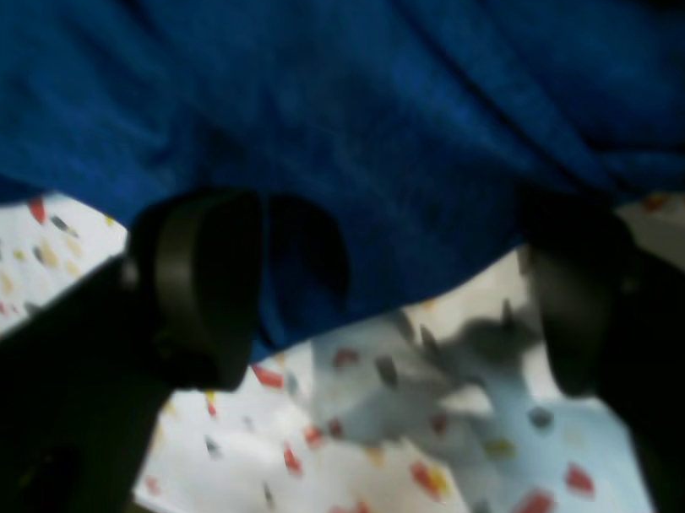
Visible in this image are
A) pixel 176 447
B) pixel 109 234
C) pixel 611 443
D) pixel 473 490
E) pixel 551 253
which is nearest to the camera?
pixel 551 253

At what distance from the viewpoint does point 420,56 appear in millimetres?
91

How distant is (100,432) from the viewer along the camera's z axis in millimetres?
71

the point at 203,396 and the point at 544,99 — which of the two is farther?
the point at 203,396

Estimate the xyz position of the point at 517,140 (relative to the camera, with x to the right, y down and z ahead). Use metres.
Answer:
(0.034, -0.023, 0.087)

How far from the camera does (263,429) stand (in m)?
0.186

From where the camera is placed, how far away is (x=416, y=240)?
0.340ft

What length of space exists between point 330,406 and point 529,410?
0.228 ft

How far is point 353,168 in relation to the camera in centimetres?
10.7

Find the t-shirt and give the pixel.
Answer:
(392, 89)

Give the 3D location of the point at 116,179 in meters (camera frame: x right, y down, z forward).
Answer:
(-0.068, -0.023, 0.149)

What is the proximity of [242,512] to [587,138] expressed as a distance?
7.72 inches

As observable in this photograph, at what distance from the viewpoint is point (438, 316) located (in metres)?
0.131

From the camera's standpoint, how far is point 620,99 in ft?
0.255

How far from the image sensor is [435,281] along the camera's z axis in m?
0.107

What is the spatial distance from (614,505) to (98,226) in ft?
0.621

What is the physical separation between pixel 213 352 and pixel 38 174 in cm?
11.7

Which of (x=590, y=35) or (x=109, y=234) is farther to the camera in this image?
(x=109, y=234)
